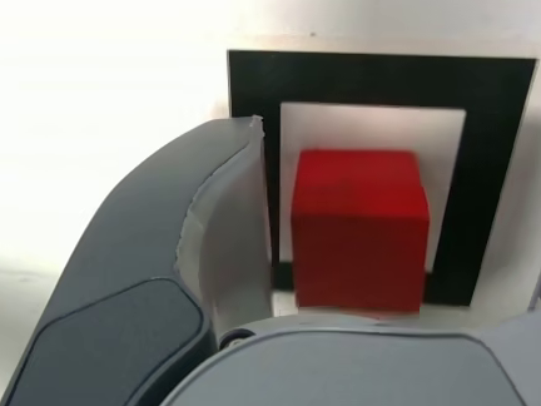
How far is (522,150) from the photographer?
0.167 metres

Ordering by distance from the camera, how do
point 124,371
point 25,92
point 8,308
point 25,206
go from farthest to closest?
point 8,308 → point 25,206 → point 25,92 → point 124,371

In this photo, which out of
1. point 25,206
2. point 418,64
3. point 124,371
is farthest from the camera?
point 25,206

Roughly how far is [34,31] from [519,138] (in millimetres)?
170

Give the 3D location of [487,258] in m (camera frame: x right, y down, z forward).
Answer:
(0.084, 0.021, 0.193)

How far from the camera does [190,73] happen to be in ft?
0.544

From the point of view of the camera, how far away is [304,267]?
0.158m

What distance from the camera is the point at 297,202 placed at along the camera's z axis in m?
0.151

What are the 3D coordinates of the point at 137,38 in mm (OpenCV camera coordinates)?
(-45, -56, 161)

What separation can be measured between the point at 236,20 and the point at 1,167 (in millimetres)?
118

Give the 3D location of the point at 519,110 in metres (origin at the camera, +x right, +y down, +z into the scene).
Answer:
(0.081, -0.030, 0.159)

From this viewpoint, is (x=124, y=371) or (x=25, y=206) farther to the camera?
(x=25, y=206)

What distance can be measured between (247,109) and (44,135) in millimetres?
83

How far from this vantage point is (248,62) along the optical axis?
16.1 centimetres

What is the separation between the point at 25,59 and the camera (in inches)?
6.70

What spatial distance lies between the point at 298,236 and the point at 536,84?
8.9 centimetres

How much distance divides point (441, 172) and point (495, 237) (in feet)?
0.118

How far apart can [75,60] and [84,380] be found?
0.439 feet

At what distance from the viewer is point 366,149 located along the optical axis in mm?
173

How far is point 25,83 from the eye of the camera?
0.577ft

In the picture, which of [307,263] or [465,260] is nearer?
[307,263]

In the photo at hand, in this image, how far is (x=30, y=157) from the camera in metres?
0.194
